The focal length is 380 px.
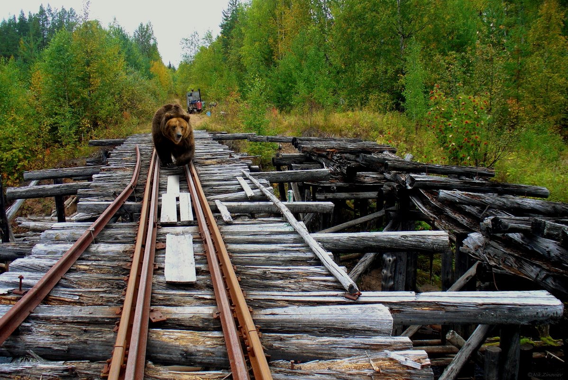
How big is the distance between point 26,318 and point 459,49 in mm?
24110

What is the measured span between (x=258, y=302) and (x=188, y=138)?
258 inches

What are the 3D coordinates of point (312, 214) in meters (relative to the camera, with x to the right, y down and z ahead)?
(0.64, 0.55, 8.60)

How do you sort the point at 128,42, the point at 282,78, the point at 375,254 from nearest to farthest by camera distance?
the point at 375,254 → the point at 282,78 → the point at 128,42

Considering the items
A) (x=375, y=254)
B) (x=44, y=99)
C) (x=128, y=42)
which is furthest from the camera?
(x=128, y=42)

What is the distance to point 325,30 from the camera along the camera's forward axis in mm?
24344

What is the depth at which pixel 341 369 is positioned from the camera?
2.16 metres

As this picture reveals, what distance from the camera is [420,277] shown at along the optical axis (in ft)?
29.9

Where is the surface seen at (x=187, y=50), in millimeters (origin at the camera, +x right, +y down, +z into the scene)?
(-12941, -18542, 50719)

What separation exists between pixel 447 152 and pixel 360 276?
16.5 ft

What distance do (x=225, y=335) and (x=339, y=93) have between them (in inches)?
747

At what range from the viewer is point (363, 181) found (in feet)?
25.7

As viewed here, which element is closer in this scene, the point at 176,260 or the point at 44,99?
the point at 176,260

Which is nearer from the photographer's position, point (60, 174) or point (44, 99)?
point (60, 174)

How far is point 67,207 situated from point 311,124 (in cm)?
1092

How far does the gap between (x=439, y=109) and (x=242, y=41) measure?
99.2 ft

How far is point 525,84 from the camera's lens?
581 inches

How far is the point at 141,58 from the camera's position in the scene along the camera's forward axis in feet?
198

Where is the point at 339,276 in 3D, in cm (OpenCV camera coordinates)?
(47, 72, 318)

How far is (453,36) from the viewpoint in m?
21.4

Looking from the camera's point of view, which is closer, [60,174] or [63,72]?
[60,174]

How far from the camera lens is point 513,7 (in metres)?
23.1

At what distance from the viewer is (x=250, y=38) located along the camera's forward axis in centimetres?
3103
